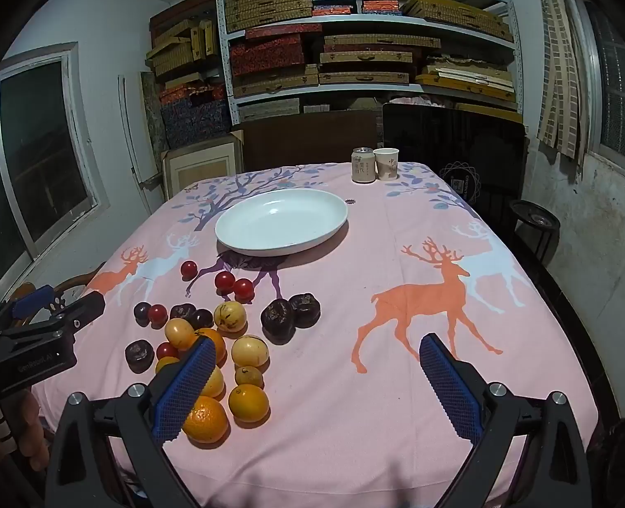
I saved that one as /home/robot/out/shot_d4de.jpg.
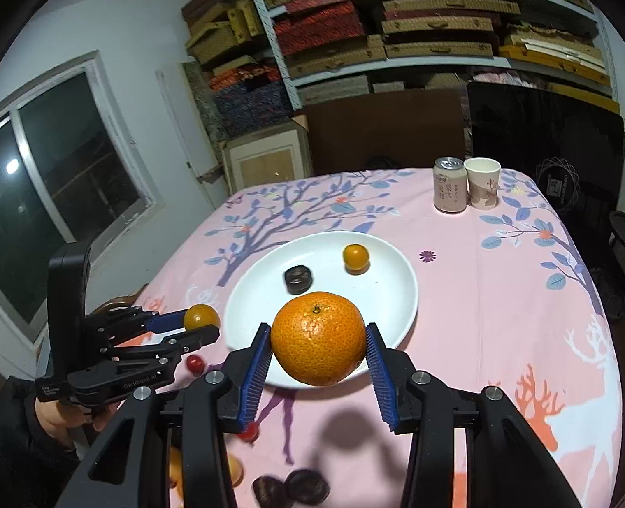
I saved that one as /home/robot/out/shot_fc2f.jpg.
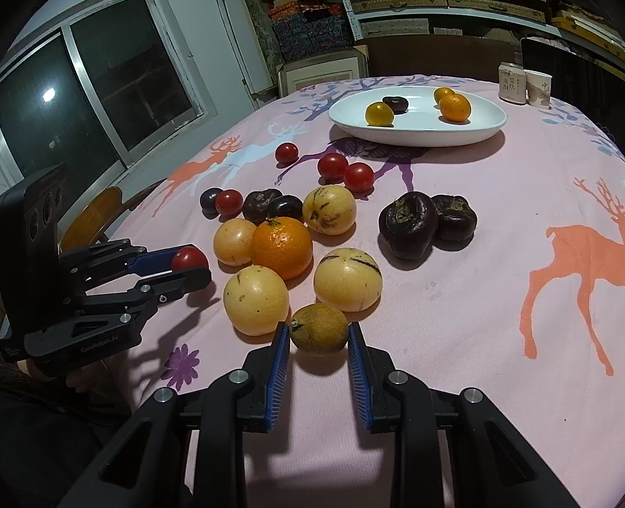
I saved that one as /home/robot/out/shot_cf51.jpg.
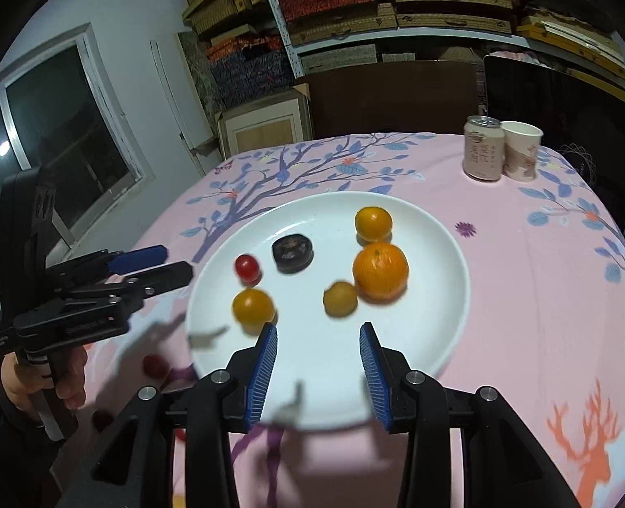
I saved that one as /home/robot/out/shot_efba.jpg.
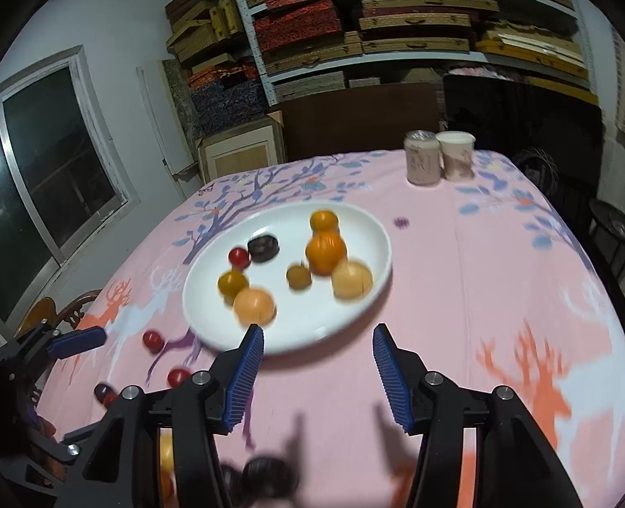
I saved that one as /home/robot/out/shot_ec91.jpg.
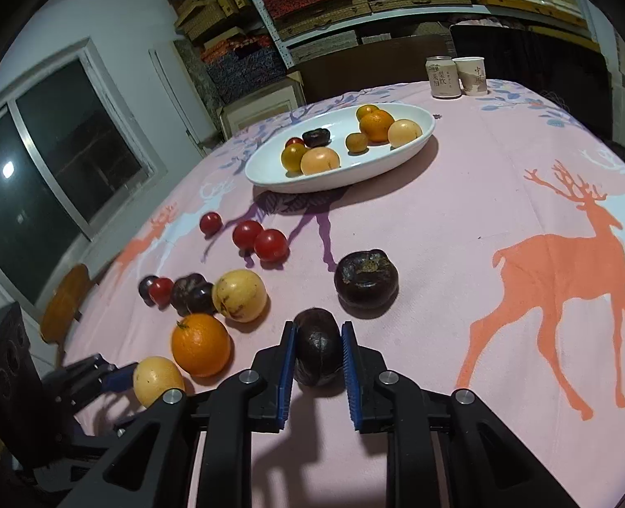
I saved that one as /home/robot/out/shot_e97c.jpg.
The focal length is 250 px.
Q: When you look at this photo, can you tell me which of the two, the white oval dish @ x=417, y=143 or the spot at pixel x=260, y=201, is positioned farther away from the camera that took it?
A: the spot at pixel x=260, y=201
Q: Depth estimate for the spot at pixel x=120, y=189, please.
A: 1113mm
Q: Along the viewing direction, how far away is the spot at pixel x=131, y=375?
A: 141mm
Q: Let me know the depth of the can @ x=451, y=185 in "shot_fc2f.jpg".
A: 380mm
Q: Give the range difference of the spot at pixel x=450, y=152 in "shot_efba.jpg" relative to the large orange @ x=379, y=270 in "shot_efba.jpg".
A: 190mm
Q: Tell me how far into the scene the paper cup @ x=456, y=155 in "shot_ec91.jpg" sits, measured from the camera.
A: 367mm
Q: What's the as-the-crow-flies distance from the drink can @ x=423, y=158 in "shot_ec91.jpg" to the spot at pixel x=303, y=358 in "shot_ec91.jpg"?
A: 365mm
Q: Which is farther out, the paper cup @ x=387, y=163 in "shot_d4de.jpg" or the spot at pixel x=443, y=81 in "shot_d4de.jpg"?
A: the spot at pixel x=443, y=81 in "shot_d4de.jpg"
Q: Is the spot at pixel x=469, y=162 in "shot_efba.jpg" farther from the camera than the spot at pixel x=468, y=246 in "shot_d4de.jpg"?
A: no
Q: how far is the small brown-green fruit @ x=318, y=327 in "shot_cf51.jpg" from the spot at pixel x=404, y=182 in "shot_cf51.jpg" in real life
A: 176mm
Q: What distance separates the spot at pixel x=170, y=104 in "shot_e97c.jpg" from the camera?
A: 1219mm
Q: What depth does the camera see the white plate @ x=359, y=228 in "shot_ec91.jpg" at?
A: 325mm
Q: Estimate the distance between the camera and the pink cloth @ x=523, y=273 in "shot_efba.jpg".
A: 185mm
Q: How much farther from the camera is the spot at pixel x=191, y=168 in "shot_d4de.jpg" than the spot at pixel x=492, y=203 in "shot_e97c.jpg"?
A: 1349mm
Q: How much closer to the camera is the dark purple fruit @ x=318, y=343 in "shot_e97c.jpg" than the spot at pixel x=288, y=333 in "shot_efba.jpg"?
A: 97mm
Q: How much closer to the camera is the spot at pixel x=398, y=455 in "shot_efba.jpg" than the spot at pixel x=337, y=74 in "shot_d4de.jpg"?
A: 1086mm
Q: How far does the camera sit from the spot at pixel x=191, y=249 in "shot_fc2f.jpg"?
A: 582mm
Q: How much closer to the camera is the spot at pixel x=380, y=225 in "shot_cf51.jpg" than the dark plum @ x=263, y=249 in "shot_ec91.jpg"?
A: 159mm
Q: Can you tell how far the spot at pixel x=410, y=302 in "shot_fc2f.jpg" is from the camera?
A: 269mm
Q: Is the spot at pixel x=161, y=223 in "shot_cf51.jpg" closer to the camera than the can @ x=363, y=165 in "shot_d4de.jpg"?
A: yes
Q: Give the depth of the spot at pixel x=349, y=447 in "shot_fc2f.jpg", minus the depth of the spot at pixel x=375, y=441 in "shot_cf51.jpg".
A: 97mm
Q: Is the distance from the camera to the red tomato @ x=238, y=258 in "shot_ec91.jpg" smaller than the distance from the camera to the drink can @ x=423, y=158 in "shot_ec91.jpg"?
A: yes
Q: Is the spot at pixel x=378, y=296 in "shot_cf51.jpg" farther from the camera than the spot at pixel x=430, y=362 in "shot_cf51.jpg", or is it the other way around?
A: the spot at pixel x=378, y=296 in "shot_cf51.jpg"
